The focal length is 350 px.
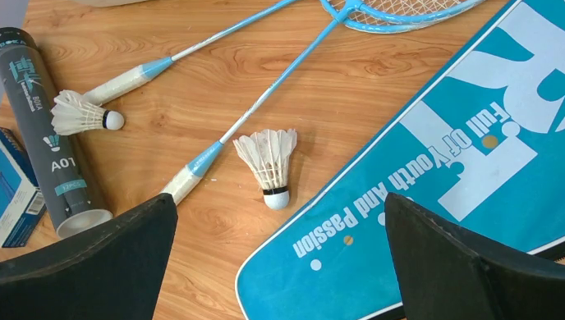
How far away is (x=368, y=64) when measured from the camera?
36.7cm

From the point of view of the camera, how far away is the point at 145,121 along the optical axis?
489mm

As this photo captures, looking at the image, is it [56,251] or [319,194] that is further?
[319,194]

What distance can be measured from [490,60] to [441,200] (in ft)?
0.429

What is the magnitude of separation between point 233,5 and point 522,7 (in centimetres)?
32.0

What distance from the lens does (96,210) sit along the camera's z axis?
452 millimetres

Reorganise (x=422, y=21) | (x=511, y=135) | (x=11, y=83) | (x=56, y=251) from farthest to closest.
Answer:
1. (x=11, y=83)
2. (x=422, y=21)
3. (x=511, y=135)
4. (x=56, y=251)

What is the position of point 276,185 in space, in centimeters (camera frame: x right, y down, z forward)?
(-0.6, 2.6, 36.0)

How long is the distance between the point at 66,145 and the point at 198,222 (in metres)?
0.230

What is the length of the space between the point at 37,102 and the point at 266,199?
0.396 meters

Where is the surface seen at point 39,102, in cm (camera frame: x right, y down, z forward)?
(-36.0, -8.6, 51.6)

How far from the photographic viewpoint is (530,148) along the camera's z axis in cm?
28.5

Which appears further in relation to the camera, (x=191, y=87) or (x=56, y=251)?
(x=191, y=87)

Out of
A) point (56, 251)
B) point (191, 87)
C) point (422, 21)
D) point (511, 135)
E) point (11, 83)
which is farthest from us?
point (11, 83)

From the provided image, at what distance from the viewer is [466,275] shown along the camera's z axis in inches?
3.27

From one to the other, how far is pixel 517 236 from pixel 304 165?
0.200 metres

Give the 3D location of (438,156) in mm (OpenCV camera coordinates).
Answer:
(138, -3, 312)

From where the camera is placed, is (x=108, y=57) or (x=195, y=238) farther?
(x=108, y=57)

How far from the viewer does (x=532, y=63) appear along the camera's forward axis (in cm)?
29.5

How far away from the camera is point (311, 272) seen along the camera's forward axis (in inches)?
13.15

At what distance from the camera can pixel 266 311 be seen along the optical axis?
34.7 centimetres

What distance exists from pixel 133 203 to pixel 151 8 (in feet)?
0.951

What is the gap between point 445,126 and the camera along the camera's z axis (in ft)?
1.030
